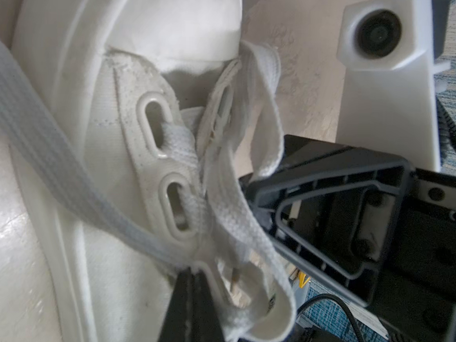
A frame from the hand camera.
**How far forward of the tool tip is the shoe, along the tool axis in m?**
0.029 m

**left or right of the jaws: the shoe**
Left

